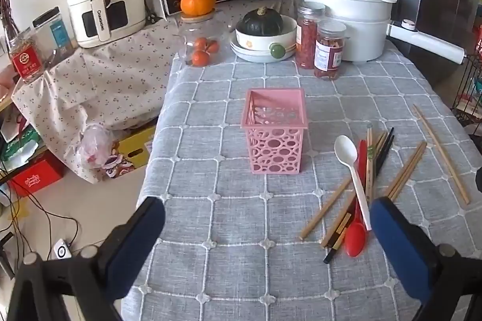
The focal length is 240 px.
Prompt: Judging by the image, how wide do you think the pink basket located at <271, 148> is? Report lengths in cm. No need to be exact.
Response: That'd be about 7 cm.

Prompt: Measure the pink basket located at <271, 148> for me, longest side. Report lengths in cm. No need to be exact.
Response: It measures roughly 12 cm.

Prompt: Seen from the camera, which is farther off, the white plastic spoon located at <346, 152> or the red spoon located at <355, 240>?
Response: It's the white plastic spoon.

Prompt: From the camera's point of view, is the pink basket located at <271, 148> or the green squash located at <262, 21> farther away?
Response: The green squash is more distant.

